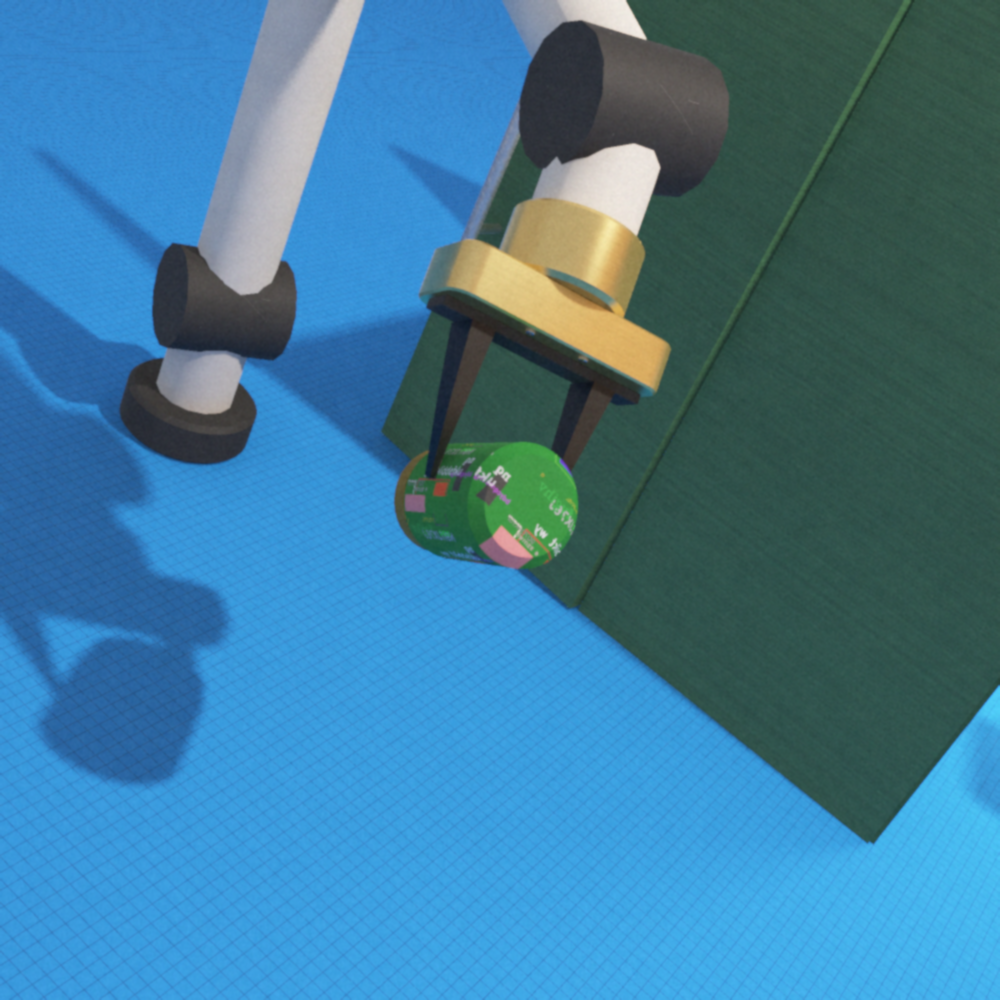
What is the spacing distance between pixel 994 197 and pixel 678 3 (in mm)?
254

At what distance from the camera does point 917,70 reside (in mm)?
850

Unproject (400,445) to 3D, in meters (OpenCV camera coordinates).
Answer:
(-0.085, -0.047, 1.180)

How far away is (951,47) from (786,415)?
0.258 m

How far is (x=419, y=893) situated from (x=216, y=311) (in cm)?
43.8

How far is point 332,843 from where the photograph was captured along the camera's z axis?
0.803m

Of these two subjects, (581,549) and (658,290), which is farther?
(581,549)

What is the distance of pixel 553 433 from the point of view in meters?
1.069

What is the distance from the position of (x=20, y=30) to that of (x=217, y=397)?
814 mm

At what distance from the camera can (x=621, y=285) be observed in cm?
70.5

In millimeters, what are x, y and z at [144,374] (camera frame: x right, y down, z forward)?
(-273, -97, 1059)

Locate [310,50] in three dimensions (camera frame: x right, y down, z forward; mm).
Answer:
(-125, -296, 905)

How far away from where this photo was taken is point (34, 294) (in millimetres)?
1157

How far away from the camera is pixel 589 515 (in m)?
1.060

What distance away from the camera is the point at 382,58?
208.0cm

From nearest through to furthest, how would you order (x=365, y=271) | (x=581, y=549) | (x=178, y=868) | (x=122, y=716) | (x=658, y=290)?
(x=178, y=868) < (x=122, y=716) < (x=658, y=290) < (x=581, y=549) < (x=365, y=271)

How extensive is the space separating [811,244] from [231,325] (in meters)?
0.412

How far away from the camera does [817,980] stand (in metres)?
0.868

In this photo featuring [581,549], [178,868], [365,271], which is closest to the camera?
[178,868]

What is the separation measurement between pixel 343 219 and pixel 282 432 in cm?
47.6

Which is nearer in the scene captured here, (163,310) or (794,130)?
(794,130)

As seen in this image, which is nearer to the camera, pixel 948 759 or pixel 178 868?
pixel 178 868

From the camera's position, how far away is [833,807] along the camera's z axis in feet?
3.310
